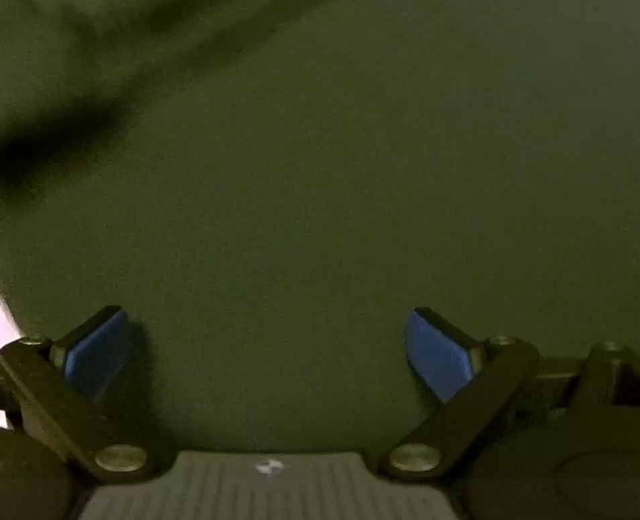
| the surface at (x=514, y=394) vs the dark green T-shirt near (x=312, y=100) farther | dark green T-shirt near (x=312, y=100) |
| the surface at (x=229, y=61) depth (mm) | 172 |
| the surface at (x=34, y=474) z distance from camera (mm) | 56 |
| the surface at (x=97, y=110) distance from lens (mm) | 164 |
| depth reading for the surface at (x=104, y=321) (mm) | 116 |
| the surface at (x=97, y=110) ↔ the dark green T-shirt near (x=312, y=100) distance (mm) | 79 |
| depth at the surface at (x=129, y=361) (mm) | 147 |
